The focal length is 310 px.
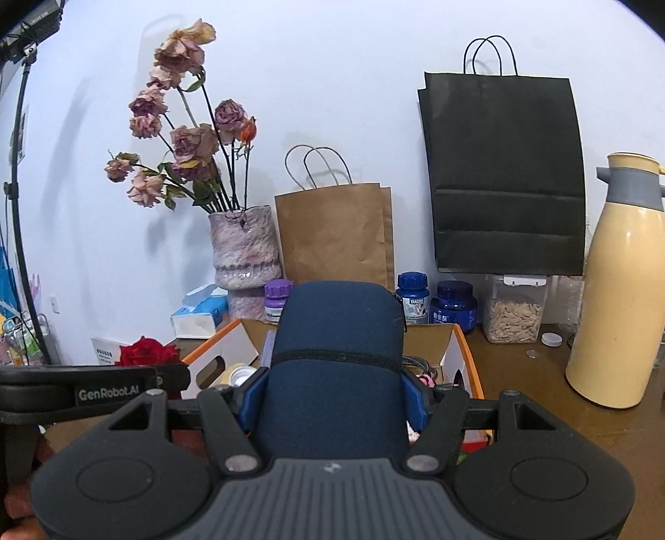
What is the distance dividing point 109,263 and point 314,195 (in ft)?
2.521

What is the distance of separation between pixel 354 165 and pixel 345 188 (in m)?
0.085

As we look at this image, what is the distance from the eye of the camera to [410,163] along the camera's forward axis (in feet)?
1.681

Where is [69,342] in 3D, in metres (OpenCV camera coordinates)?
(-1.296, 0.210, 1.088)

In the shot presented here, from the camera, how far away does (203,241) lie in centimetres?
68.9

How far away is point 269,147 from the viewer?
0.569 m

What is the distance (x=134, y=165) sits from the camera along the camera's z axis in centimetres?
50.5

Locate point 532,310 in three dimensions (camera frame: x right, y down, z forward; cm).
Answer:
(32.6, 1.7, 43.3)

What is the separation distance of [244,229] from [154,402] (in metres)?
0.480

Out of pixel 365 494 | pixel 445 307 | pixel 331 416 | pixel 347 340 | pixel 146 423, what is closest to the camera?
pixel 365 494

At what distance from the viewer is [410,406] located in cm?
10.8

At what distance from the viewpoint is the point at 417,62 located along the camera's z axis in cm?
43.5

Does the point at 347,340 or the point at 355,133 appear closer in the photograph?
the point at 347,340

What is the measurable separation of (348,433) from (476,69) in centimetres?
62.6

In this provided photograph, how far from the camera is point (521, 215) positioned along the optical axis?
387mm

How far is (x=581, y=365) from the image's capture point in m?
0.298

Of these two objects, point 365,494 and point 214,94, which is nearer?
point 365,494

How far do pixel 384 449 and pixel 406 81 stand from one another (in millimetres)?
593

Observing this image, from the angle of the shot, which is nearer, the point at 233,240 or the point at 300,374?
the point at 300,374

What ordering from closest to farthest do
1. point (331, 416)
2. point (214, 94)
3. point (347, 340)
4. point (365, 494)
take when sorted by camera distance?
1. point (365, 494)
2. point (331, 416)
3. point (347, 340)
4. point (214, 94)

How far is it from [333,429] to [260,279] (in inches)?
18.70

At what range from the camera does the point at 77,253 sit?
2.835 feet

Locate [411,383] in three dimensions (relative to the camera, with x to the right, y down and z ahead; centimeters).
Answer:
(3.0, 3.2, 11.3)
